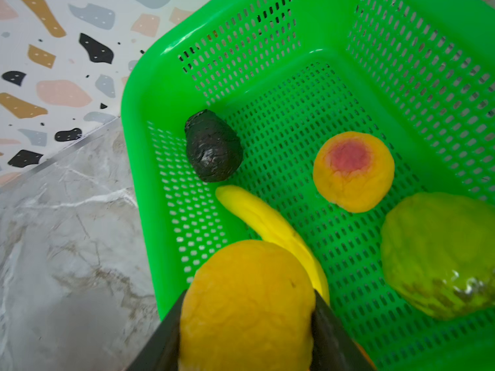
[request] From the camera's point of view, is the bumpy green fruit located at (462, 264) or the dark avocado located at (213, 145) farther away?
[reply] The dark avocado sits farther back.
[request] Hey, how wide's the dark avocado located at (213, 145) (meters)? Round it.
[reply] I'd say 0.06 meters.
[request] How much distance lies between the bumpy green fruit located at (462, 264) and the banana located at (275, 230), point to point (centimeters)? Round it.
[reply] Just about 12 centimeters.
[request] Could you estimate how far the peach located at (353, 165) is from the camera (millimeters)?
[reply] Maybe 162 millimeters.
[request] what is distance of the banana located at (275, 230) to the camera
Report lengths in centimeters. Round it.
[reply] Approximately 19 centimeters.
